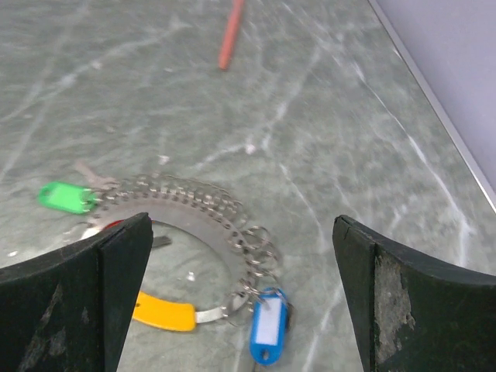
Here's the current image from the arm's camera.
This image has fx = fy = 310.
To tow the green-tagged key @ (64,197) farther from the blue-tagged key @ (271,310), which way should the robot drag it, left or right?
Left.

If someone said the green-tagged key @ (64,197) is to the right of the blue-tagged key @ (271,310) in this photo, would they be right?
No.

